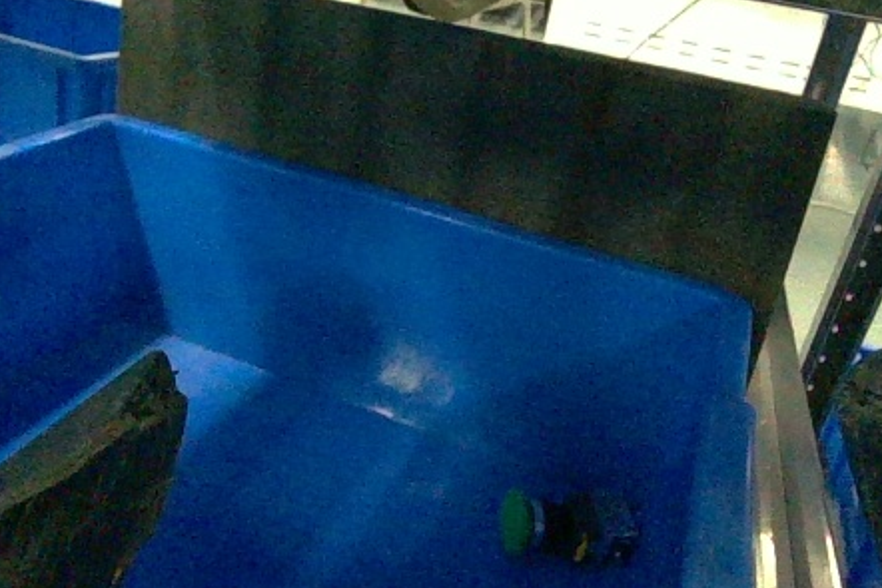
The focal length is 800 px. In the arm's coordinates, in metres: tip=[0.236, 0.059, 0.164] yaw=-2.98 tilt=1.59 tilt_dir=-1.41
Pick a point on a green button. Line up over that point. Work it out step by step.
Green button: at (557, 525)
Spot straight below the gripper: below the image
Offset right in the image: about 0.077 m
Offset up in the image: about 0.242 m
Image right, in the arm's axes = (cos(yaw), sin(yaw)) = (cos(-2.98), sin(-2.98)) = (-0.987, -0.161)
Image up, in the arm's axes = (-sin(yaw), cos(yaw)) = (0.161, -0.987)
Move = offset right * image right + offset up * image up = 0.077 * (-0.987, -0.161) + 0.242 * (0.161, -0.987) = (-0.037, -0.251) m
New position = tip + move = (0.236, 0.059) + (-0.037, -0.251) = (0.199, -0.192) m
Distance to move = sqrt((-0.037)^2 + (-0.251)^2) = 0.254 m
Lined up already (within 0.02 m)? 0.254 >= 0.02, so no
